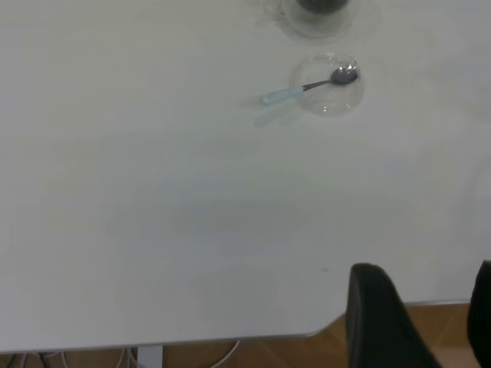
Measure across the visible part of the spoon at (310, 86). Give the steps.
Physical size ≈ 12.1 cm
Edges: (262, 102), (357, 71)
Apparent size = sqrt((357 - 262)^2 + (102 - 71)^2) = 100 px
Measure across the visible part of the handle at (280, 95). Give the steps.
Physical size ≈ 5.2 cm
Edges: (261, 102), (303, 87)
Apparent size = sqrt((303 - 261)^2 + (102 - 87)^2) = 45 px
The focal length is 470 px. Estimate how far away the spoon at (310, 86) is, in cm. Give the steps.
Distance from the camera = focal length * physical size / apparent size = 470 * 12.1 / 100 = 56.9 cm
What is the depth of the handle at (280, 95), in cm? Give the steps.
Distance from the camera = focal length * physical size / apparent size = 470 * 5.2 / 45 = 54.3 cm
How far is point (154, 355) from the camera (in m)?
1.013
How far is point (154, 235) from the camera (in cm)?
47.9
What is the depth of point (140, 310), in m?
0.448
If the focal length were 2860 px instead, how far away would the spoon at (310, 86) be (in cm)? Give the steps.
Distance from the camera = focal length * physical size / apparent size = 2860 * 12.1 / 100 = 346.1 cm
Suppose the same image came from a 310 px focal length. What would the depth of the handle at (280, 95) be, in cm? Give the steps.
Distance from the camera = focal length * physical size / apparent size = 310 * 5.2 / 45 = 35.8 cm
